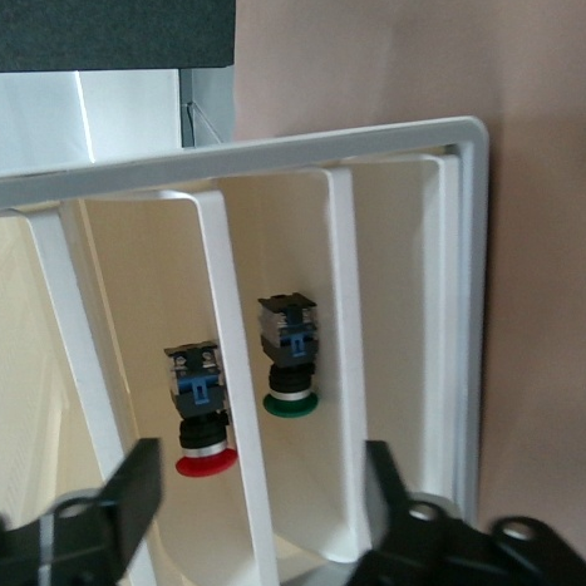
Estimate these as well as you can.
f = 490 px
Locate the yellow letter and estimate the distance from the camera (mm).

No yellow letter in view.

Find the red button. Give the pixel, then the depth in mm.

200,408, 298 mm

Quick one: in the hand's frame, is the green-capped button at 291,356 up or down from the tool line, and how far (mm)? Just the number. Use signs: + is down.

-8

